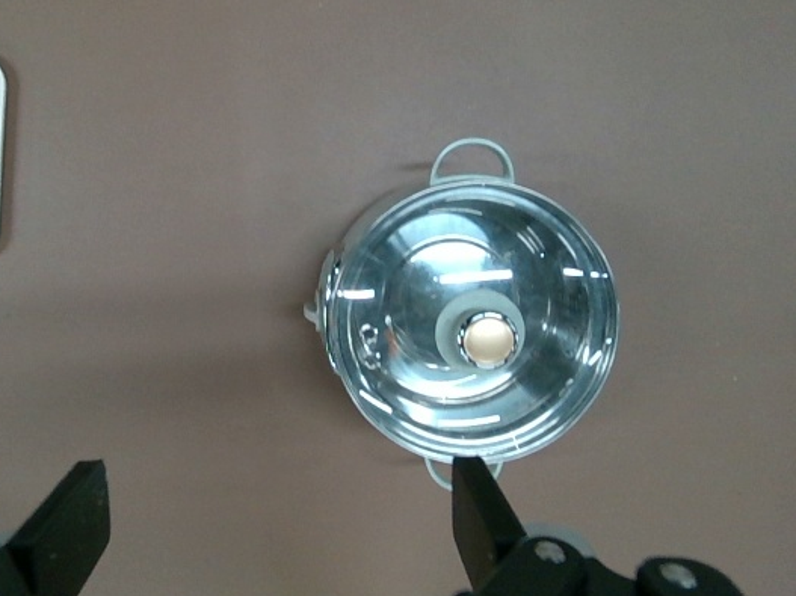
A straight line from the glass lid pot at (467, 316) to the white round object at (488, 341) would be 25 millimetres long.
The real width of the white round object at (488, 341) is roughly 39 millimetres.
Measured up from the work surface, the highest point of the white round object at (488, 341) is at 176 millimetres.
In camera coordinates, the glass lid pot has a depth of 455 millimetres.
